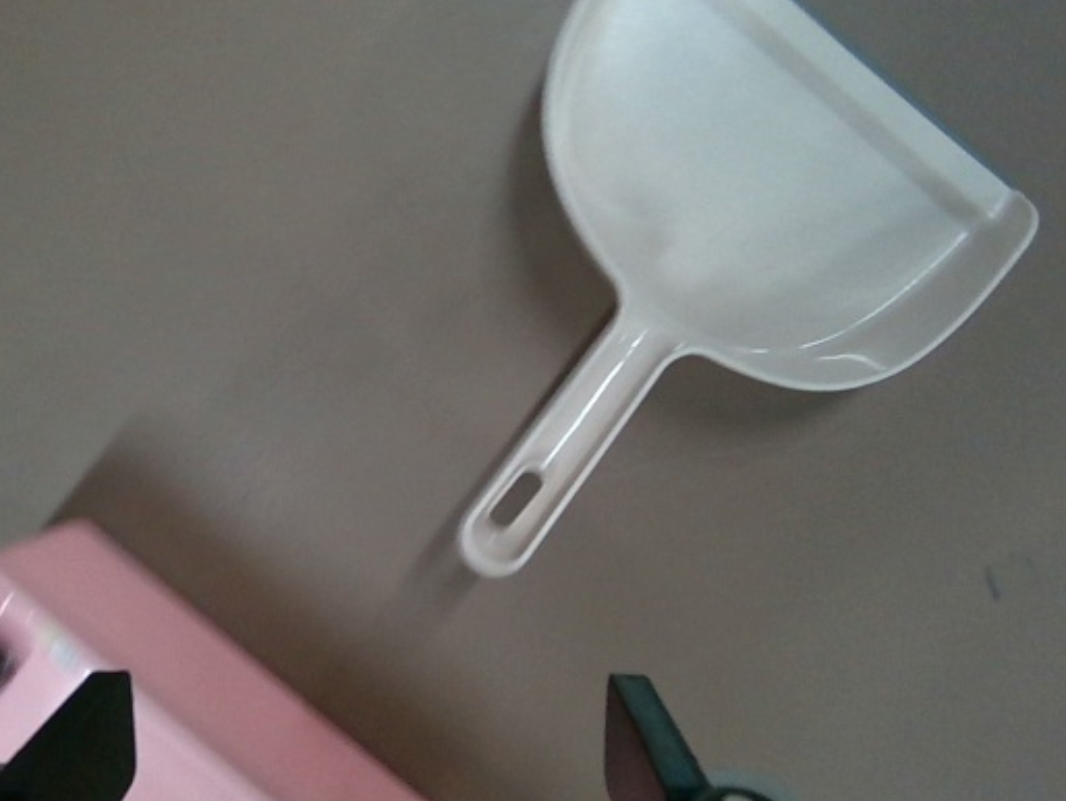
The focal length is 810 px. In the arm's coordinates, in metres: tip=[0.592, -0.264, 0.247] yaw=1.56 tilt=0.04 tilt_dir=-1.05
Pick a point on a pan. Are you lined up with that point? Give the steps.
Pan: at (780, 221)
Spot straight below the gripper: (417, 488)
Error right in the picture ≈ 0.180 m
Error up in the picture ≈ 0.130 m
Picture right, in the arm's axes = (cos(yaw), sin(yaw)) = (cos(1.56), sin(1.56)) = (0.011, 1.000)
Picture up, in the arm's axes = (-sin(yaw), cos(yaw)) = (-1.000, 0.011)
Move = error right · picture right + error up · picture up = 0.180 · (0.011, 1.000) + 0.130 · (-1.000, 0.011) = (-0.128, 0.181) m
New position = tip + move = (0.592, -0.264) + (-0.128, 0.181) = (0.464, -0.083) m
Distance to move = √((-0.128)² + 0.181²) = 0.222 m
Lined up (within 0.02 m)? 0.222 ≥ 0.02, so no
